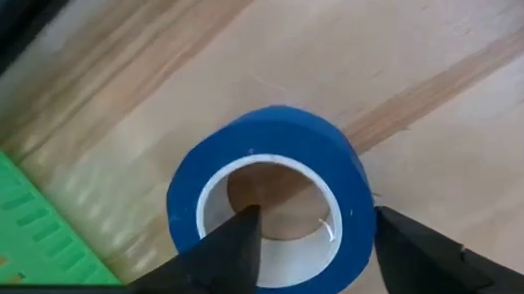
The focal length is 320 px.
Tell me the end-effector-frame translation to the blue tape roll. No need to be exact.
1cm left, 4cm up and 2cm back from the fingertips.
Tell me the end-effector-frame translation to the green basket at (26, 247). No need to be exact.
10cm left, 1cm down and 1cm back from the fingertips.
